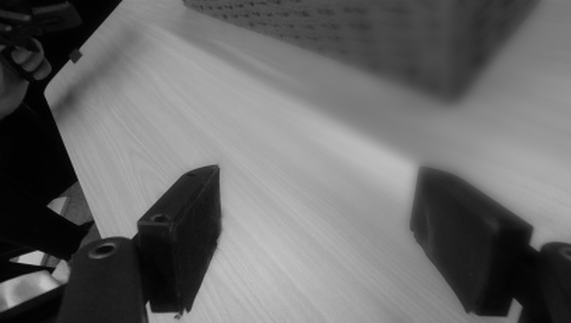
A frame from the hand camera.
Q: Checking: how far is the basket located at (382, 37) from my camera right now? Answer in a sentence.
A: Along the camera's viewing axis, the basket located at (382, 37) is 17.5 centimeters out.
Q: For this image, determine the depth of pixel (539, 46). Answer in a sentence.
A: Seen from the camera, pixel (539, 46) lies at a depth of 17.2 centimeters.
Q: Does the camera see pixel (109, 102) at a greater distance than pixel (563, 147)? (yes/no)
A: Yes
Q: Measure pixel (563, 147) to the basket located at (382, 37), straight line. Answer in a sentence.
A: The direct distance between pixel (563, 147) and the basket located at (382, 37) works out to 10.6 centimeters.
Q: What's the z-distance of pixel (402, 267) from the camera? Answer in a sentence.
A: The depth at pixel (402, 267) is 15.7 centimeters.
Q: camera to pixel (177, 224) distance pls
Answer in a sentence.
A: The depth of pixel (177, 224) is 6.8 centimeters.
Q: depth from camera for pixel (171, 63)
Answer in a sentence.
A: Looking through the camera, pixel (171, 63) is about 36.6 centimeters away.
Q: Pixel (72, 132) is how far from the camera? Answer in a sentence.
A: Pixel (72, 132) appears at a camera distance of 41.8 centimeters.
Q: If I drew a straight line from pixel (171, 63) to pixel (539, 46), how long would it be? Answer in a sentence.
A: A string stretched from pixel (171, 63) to pixel (539, 46) would measure 34.7 centimeters.
